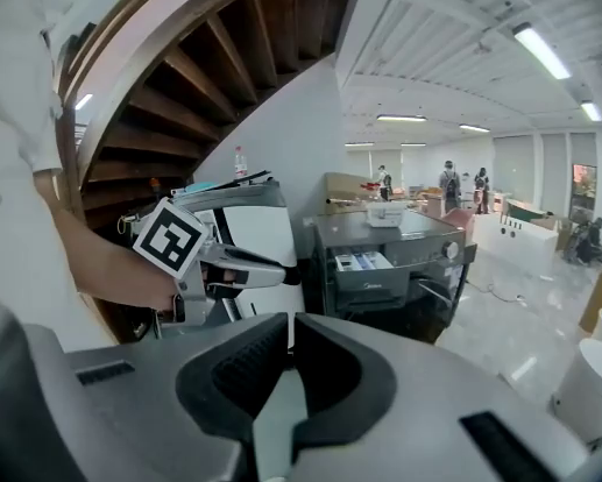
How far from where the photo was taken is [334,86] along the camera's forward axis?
1.501m

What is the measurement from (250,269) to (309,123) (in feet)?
6.280

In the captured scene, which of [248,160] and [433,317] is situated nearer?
[433,317]

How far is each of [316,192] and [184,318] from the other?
1.865 meters

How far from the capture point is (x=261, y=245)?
703mm

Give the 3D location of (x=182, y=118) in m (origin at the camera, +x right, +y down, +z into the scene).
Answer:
(-0.858, -0.884, 0.951)

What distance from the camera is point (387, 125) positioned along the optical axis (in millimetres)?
3716

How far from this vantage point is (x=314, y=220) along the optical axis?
0.938 metres

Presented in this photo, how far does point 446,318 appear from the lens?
64.6 centimetres

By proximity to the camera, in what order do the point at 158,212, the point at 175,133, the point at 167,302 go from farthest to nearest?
1. the point at 175,133
2. the point at 167,302
3. the point at 158,212

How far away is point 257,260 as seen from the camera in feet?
0.911

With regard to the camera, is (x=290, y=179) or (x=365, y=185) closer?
(x=365, y=185)

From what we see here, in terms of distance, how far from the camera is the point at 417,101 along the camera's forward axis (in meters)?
2.532

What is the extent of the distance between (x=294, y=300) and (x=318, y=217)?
1.583ft

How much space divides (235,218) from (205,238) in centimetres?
49.1

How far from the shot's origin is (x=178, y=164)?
151.1 cm

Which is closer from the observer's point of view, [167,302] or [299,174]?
[167,302]

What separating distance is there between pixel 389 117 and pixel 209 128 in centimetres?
359.8

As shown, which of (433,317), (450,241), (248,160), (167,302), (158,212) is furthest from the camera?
(248,160)

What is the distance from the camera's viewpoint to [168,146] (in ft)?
3.573

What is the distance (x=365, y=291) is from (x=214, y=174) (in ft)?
6.247

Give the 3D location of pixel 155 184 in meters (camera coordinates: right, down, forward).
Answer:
(-1.166, -0.441, 1.117)

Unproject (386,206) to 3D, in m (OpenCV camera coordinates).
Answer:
(0.347, -0.137, 0.673)
